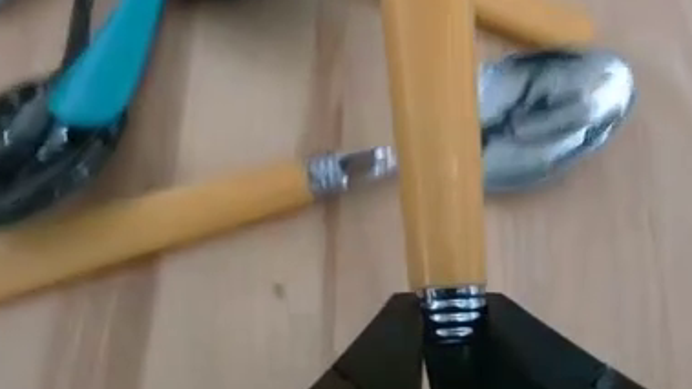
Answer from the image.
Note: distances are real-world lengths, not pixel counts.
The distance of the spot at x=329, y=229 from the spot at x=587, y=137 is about 3 in.
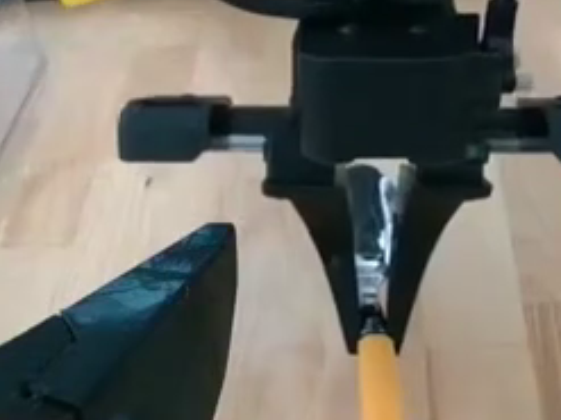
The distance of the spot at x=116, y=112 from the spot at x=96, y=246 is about 4 in.
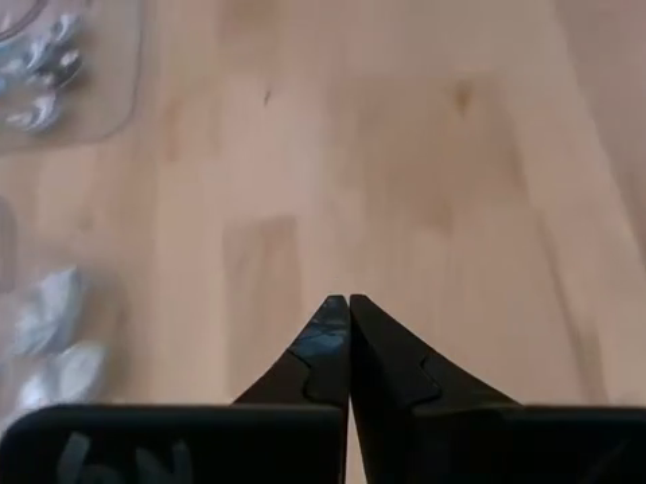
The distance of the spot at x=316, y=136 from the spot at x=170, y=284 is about 5 in.
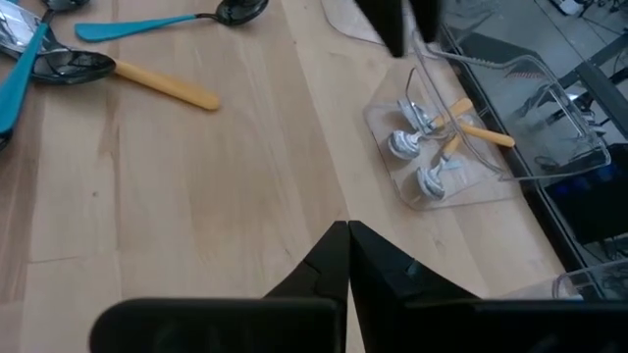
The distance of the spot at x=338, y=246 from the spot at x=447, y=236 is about 12 in.
